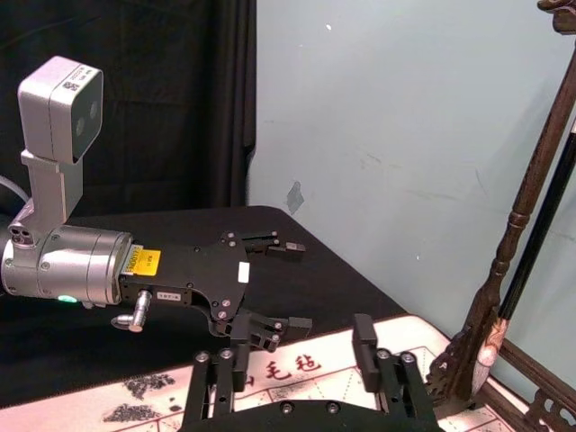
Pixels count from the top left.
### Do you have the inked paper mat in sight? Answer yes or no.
yes

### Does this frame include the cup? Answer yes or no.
no

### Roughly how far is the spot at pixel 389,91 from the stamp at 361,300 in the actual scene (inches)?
I can't tell, because I don't see any stamp.

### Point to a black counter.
333,274

